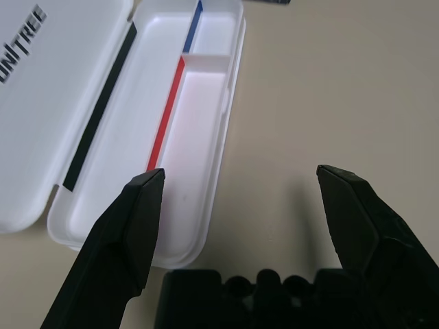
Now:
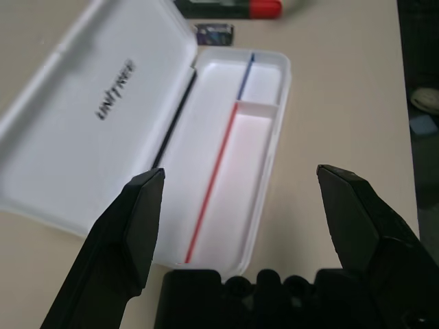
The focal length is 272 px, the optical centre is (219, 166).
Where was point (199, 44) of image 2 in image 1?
out of view
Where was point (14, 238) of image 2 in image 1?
out of view
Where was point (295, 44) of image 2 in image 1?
[370, 10]
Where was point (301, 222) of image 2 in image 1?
hidden
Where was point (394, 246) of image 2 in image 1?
on the gripper
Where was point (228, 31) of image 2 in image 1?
out of view
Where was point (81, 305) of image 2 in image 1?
on the gripper
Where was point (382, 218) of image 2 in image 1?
on the gripper
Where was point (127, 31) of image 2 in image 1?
out of view
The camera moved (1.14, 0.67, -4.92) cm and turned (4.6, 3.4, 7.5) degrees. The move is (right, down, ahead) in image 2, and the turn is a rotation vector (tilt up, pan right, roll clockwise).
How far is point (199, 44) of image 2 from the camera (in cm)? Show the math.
Same point in image 1: out of view, so can't triangulate
Depth: about 29.0 cm
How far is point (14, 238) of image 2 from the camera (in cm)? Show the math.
Same point in image 1: out of view, so can't triangulate
Depth: about 19.6 cm
